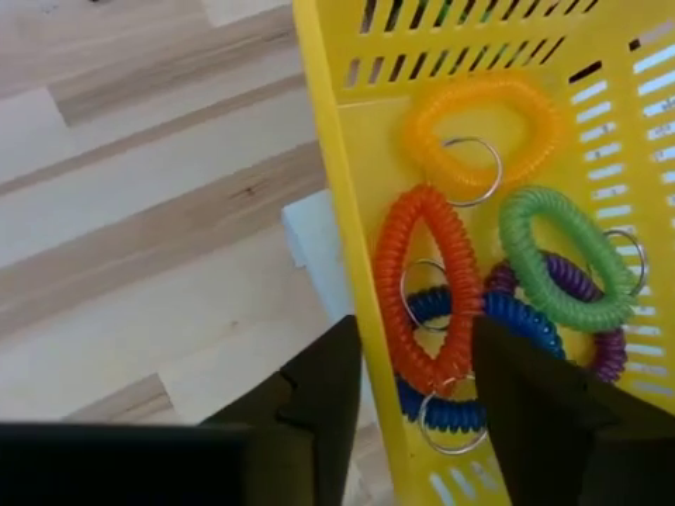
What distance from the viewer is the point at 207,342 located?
0.924 feet

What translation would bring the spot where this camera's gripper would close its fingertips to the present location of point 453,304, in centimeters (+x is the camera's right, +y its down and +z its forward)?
(1.6, -0.3, 2.9)

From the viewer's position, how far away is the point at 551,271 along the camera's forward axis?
0.145 metres

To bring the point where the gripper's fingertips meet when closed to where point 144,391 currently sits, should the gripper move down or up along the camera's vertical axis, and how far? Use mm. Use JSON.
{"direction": "down", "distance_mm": 62}

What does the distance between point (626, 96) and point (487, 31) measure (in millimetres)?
50

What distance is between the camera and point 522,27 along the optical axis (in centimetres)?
14.5

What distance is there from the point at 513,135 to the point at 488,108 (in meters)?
0.014

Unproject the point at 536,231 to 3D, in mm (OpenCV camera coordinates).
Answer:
(70, -8, 155)

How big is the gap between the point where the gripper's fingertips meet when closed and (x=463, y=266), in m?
0.038

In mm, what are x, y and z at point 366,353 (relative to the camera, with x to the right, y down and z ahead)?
(6, 22, 99)

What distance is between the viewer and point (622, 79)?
0.466 ft

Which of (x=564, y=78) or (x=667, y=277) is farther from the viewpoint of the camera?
(x=564, y=78)

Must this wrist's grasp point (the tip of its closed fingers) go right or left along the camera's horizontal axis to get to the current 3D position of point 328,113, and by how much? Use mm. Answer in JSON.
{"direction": "left", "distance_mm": 21}

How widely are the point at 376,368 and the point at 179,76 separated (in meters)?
0.256

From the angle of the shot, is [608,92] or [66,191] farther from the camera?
[66,191]

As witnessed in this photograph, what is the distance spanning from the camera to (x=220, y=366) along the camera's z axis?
28.2 centimetres

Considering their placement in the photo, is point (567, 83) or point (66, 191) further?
point (66, 191)

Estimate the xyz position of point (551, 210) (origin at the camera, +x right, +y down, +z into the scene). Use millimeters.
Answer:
(71, -14, 146)

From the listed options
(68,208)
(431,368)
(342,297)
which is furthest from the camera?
(68,208)

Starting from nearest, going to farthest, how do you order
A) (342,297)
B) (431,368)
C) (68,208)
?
1. (431,368)
2. (342,297)
3. (68,208)

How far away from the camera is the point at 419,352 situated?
0.132 metres

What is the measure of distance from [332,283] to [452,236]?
4.3 cm

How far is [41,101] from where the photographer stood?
0.917 feet

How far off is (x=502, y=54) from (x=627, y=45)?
0.039m

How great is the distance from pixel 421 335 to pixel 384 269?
0.097 feet

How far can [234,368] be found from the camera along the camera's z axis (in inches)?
11.12

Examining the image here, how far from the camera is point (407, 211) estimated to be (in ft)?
0.465
